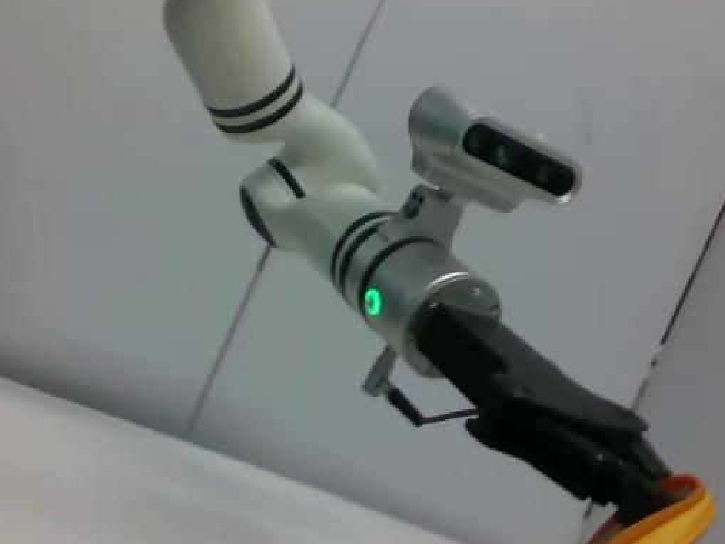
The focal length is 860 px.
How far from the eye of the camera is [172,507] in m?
0.719

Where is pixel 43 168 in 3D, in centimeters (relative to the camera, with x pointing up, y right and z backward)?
(9.5, -29.1, -79.1)

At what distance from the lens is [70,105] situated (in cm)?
78.6

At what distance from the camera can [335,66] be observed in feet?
2.731

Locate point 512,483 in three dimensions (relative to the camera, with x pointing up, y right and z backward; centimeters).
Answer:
(-23.2, 16.5, -96.1)

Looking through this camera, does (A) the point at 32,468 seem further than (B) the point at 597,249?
No

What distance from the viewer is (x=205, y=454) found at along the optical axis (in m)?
0.864

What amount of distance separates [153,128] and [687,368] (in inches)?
23.84

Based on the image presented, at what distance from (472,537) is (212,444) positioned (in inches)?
12.15

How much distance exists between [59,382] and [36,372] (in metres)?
0.023

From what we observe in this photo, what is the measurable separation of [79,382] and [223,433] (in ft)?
0.491

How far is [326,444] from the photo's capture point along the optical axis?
905mm

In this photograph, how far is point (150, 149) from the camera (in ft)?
2.652

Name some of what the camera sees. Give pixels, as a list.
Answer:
- orange handle (664, 530)

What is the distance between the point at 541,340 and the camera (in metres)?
0.939

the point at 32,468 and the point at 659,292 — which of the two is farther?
the point at 659,292

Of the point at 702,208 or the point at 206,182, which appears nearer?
the point at 206,182

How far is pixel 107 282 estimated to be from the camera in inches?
32.41
